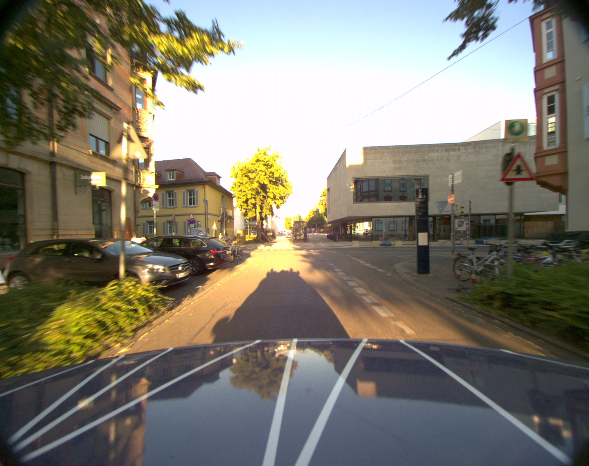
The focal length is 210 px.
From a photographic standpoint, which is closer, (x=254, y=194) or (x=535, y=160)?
(x=535, y=160)

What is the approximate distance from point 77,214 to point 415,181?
40094mm

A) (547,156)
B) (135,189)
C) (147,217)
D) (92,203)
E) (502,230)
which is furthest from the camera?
(502,230)

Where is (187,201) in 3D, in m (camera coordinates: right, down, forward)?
(-13.68, -4.28, 26.18)

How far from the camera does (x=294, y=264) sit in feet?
34.8

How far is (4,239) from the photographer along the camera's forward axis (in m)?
8.26

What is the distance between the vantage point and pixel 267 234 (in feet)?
104

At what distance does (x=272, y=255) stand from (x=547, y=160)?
47.1ft

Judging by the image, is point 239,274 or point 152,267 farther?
point 239,274

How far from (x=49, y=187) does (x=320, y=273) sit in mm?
11226

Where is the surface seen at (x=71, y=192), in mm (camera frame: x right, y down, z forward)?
(-9580, -1836, 8824)

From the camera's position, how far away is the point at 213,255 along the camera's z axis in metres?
7.53

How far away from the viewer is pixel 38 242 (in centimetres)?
781

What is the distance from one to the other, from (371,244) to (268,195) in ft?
50.7

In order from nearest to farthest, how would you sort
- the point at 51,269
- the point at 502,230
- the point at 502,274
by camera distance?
1. the point at 502,274
2. the point at 51,269
3. the point at 502,230

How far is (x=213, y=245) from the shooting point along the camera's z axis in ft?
25.6

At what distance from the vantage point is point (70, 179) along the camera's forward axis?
347 inches

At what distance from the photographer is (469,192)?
853 inches

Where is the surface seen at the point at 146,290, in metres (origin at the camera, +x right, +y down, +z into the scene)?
(-3.31, 1.23, 4.59)

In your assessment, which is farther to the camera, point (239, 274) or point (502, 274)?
point (239, 274)

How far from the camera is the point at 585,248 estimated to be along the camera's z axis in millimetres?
4829

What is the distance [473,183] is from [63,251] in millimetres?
29978

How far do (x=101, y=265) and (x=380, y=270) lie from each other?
30.1 feet
